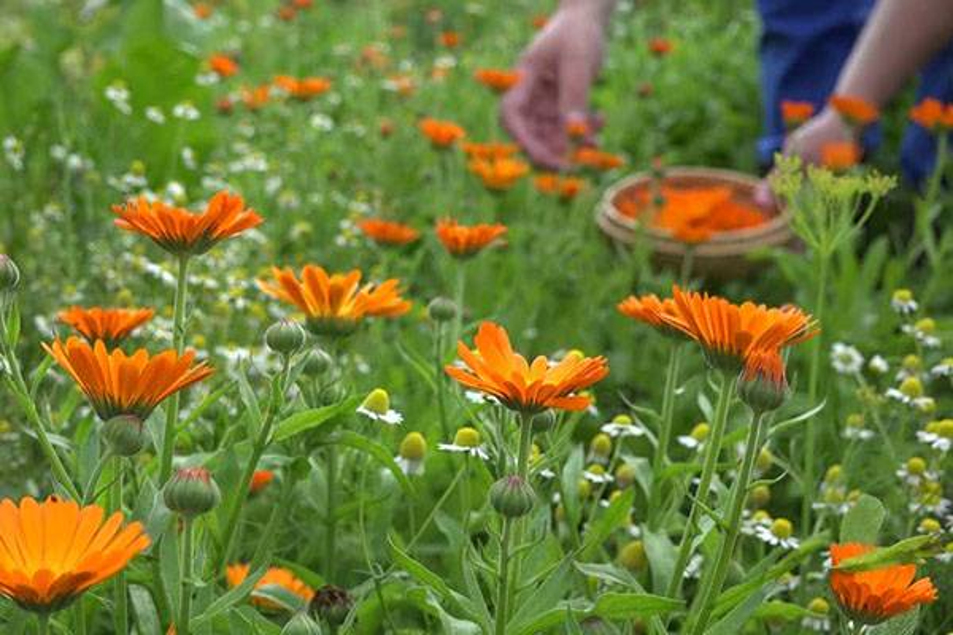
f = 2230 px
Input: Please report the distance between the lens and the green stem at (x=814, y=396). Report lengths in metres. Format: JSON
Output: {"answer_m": 1.049}
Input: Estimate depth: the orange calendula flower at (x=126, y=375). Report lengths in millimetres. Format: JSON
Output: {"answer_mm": 788}
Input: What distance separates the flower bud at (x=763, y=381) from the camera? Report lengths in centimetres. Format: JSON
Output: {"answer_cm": 79.4}
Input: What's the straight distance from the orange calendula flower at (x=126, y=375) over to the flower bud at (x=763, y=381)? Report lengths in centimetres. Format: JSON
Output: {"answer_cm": 22.6}
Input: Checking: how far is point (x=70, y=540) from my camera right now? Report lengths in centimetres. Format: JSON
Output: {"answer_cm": 72.9}
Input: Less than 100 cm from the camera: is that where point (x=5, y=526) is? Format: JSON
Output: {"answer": true}
